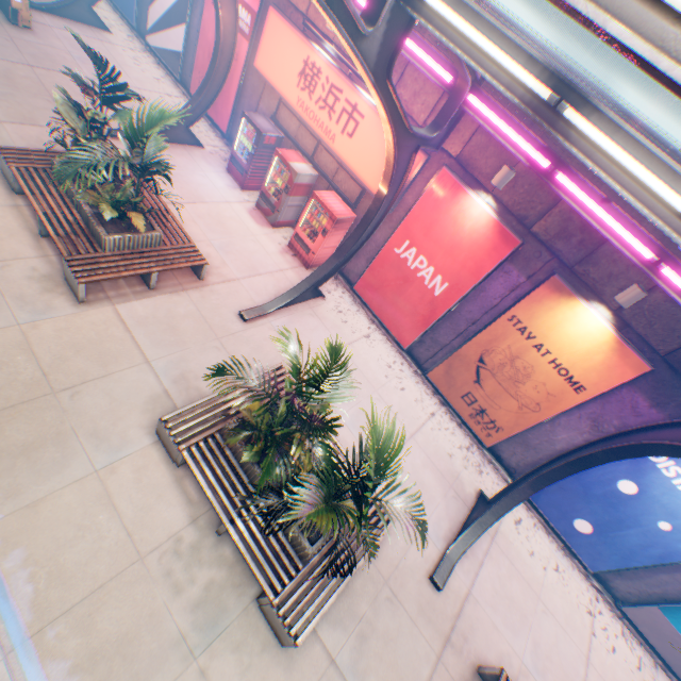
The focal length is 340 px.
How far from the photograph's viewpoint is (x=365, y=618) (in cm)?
591

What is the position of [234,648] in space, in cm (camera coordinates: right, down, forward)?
(-152, 441, 488)

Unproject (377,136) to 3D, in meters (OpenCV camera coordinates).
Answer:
(0.95, -5.29, 8.84)

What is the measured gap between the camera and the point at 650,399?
7.07m

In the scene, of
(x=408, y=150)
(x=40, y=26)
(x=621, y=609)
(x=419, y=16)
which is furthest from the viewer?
(x=40, y=26)

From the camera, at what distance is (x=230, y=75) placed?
11664mm

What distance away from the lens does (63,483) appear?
16.4ft

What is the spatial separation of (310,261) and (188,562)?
8.12 metres

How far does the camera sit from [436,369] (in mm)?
9961

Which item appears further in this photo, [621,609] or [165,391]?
[621,609]

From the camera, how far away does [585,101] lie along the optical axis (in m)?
3.45

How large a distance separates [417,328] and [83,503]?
827 cm

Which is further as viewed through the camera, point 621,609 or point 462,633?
point 621,609

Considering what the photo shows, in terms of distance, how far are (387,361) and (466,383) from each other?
7.49 ft

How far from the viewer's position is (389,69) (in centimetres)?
488

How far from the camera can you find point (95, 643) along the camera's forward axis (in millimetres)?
4277

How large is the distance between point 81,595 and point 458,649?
6386mm

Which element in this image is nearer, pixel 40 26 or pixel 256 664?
pixel 256 664

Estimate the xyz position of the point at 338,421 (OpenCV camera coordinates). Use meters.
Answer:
(-0.04, 1.92, 8.04)

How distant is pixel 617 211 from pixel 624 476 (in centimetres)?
584

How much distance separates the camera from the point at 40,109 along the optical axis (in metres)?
9.25

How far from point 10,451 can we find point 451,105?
9585 millimetres

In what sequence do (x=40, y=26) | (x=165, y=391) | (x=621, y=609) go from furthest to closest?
(x=40, y=26) → (x=621, y=609) → (x=165, y=391)
